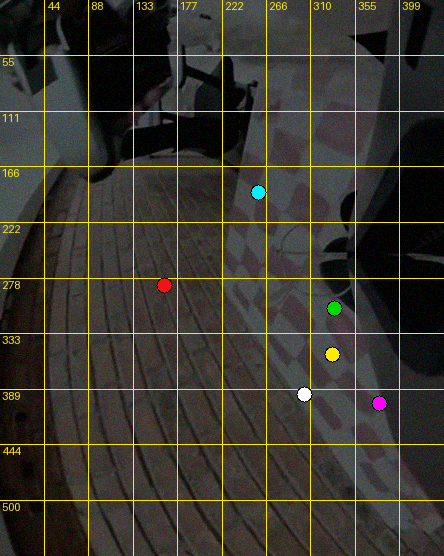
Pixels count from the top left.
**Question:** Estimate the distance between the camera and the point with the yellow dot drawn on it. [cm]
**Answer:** About 33.0 cm

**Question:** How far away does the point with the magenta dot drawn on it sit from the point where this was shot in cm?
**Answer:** About 25.2 cm

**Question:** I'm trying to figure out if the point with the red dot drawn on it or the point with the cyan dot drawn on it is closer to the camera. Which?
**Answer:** The point with the cyan dot drawn on it

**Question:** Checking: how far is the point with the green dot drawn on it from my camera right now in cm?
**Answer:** About 30.7 cm

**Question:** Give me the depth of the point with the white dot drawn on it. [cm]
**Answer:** About 43.0 cm

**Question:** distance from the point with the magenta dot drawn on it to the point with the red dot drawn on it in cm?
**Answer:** About 62.7 cm

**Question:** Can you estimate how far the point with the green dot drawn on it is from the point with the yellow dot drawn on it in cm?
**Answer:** About 9.2 cm

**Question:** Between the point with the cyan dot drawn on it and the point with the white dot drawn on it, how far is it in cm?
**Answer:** About 46.2 cm

